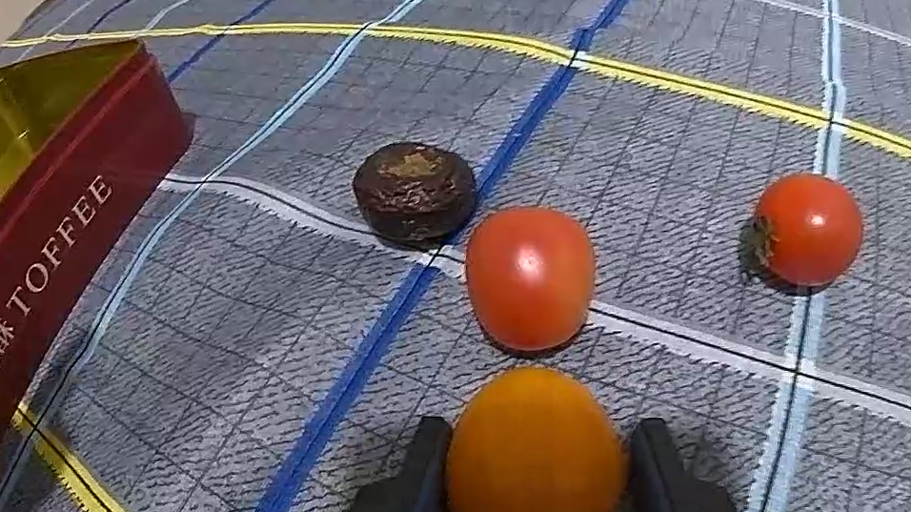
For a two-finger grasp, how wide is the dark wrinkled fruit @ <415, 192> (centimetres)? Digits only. 3.6
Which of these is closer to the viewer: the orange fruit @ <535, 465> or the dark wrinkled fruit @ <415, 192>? orange fruit
